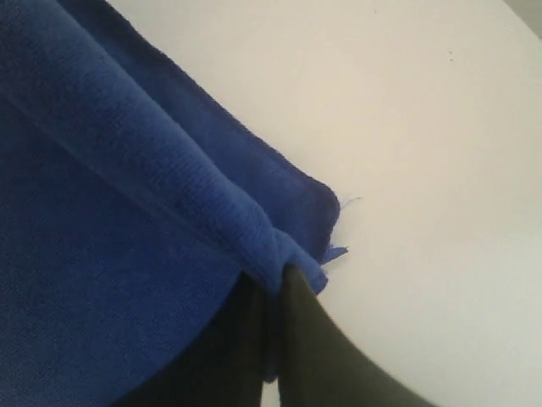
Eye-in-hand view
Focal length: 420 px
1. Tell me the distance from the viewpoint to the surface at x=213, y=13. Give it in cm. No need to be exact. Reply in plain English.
The estimated depth of the surface at x=213, y=13 from the camera is 23cm.
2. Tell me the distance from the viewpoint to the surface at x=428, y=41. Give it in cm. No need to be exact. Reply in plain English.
The estimated depth of the surface at x=428, y=41 from the camera is 28cm.
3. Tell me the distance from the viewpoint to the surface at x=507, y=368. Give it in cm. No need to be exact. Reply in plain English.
The estimated depth of the surface at x=507, y=368 from the camera is 23cm.
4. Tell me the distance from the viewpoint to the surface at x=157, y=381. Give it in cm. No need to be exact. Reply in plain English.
The estimated depth of the surface at x=157, y=381 from the camera is 6cm.
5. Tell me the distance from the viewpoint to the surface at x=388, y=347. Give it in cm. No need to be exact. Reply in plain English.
The estimated depth of the surface at x=388, y=347 from the camera is 21cm.
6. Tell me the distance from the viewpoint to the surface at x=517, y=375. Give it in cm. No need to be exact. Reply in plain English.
The estimated depth of the surface at x=517, y=375 from the camera is 23cm.
